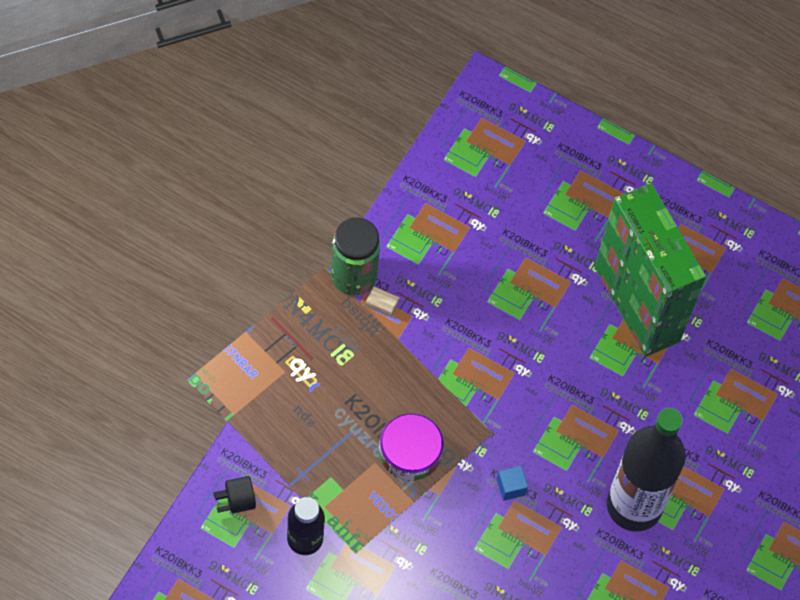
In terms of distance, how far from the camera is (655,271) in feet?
10.292

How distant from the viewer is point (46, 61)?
13.115ft

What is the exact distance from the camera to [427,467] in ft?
10.464

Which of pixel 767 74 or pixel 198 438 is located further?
pixel 767 74

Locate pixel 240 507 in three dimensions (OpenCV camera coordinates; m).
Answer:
(-0.207, 0.270, 3.158)

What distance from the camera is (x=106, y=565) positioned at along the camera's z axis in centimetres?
384.6

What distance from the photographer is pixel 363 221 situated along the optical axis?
3236mm

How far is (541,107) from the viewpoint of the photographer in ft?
11.375

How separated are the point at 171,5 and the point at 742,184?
3.413 ft

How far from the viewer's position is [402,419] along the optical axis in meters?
3.214

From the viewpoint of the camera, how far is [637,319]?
327.8 cm

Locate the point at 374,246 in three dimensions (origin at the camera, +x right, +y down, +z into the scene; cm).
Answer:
(-3.4, -7.1, 322.1)

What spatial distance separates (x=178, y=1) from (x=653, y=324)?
1.097m

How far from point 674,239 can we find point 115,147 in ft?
4.358

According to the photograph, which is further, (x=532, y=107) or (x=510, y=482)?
(x=532, y=107)

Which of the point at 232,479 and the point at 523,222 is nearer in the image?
the point at 232,479

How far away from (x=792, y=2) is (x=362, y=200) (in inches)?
34.54
